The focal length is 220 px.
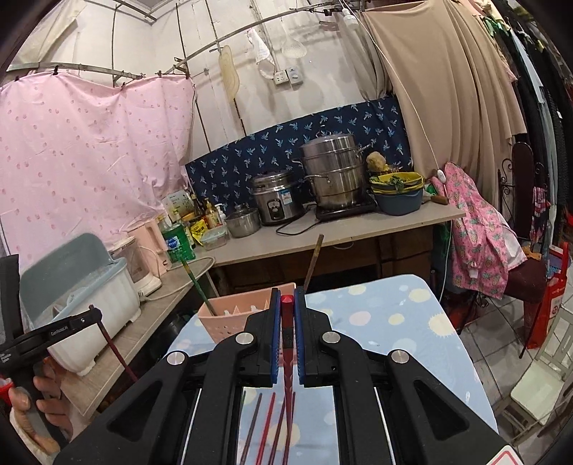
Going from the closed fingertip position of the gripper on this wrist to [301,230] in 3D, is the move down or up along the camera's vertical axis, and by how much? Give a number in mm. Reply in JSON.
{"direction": "up", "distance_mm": 81}

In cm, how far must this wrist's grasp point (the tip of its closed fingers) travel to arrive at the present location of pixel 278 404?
29.3

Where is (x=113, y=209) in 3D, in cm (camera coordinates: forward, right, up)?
(77.5, -79.5, 14.0)

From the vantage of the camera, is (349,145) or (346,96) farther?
(346,96)

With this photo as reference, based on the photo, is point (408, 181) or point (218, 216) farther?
point (218, 216)

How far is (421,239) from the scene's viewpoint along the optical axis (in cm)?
84.2

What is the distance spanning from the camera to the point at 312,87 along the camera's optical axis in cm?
115.8

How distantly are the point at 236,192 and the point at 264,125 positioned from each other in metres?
0.48

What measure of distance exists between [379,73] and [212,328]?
141.6 cm

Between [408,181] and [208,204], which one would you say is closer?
[408,181]

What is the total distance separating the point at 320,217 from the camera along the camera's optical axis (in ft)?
3.26

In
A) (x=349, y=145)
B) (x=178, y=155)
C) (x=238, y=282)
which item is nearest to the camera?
(x=349, y=145)

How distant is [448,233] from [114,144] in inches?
64.83

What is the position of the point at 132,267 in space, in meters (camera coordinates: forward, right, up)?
(0.714, -0.610, -0.107)

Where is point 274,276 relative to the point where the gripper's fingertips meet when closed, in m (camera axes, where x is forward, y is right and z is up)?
(0.892, -0.065, -0.131)

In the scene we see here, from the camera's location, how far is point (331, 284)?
3.973 feet

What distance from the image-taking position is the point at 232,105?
1260 millimetres

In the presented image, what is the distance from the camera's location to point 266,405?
0.981ft

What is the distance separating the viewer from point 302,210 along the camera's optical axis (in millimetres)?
1181

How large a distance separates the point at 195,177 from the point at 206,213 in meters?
0.33

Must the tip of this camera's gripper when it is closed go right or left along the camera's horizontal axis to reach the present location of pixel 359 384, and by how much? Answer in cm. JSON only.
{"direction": "right", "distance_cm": 1.9}

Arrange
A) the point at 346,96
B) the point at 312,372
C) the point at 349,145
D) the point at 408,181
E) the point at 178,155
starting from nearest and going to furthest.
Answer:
1. the point at 312,372
2. the point at 408,181
3. the point at 349,145
4. the point at 346,96
5. the point at 178,155

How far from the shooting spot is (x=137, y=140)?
3.154 feet

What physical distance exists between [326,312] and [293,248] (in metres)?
0.37

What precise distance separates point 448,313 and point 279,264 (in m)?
0.99

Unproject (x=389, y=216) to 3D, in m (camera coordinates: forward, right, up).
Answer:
(0.852, 0.423, 0.098)

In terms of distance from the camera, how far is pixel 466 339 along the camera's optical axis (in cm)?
86.8
